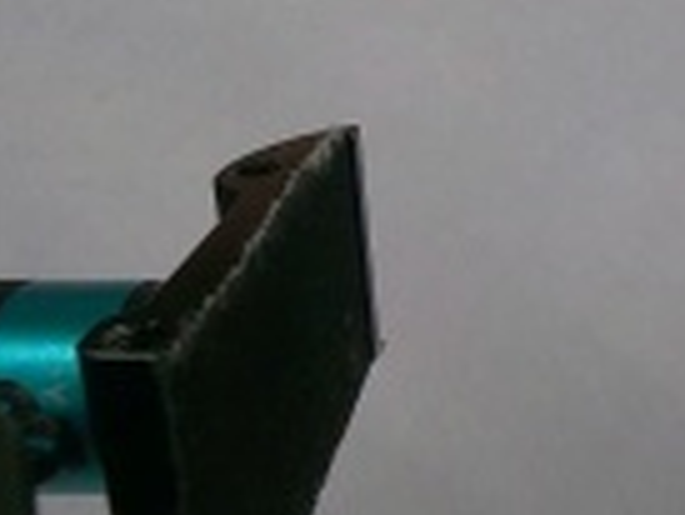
Distance of the surface at (27, 472) from the lens? Reply in plain English.
Answer: Close to 69 mm.
Distance of the surface at (312, 312) from the lens? Reply in plain English.
Answer: Somewhere near 91 mm.
Looking at this photo, what's the depth of the surface at (497, 117)? Reply in plain English.
Answer: The depth is 216 mm.
In the actual world, the surface at (472, 207) is how far from the surface at (312, 312)? Reply in plain English.
Answer: That's roughly 116 mm.
Compute the depth of the surface at (337, 57) in camera coordinates. Reply in plain English.
Answer: The depth is 240 mm.
Estimate depth: the surface at (462, 342). Reply in plain English.
Answer: I'd say 186 mm.
For this image, determine the depth of the surface at (472, 207). Reply in plain English.
Answer: I'd say 203 mm.
